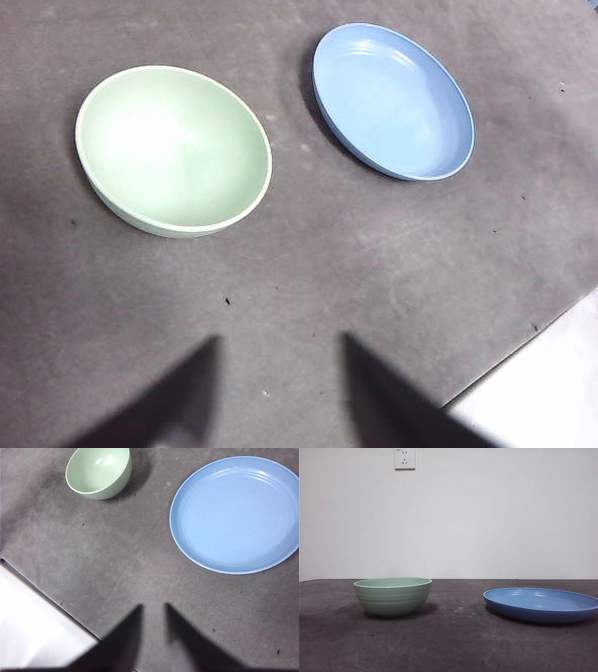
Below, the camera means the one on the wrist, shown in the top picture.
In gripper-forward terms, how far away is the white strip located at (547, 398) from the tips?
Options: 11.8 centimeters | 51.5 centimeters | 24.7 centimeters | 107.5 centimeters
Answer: 24.7 centimeters
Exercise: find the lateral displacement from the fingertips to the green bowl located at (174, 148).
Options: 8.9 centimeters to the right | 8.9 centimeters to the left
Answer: 8.9 centimeters to the left
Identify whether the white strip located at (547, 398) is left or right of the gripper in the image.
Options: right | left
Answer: right
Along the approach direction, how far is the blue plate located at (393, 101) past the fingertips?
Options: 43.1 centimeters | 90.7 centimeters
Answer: 43.1 centimeters
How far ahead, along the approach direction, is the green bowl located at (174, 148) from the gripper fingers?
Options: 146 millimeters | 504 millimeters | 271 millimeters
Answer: 271 millimeters
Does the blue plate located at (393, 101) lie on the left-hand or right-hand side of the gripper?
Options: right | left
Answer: right
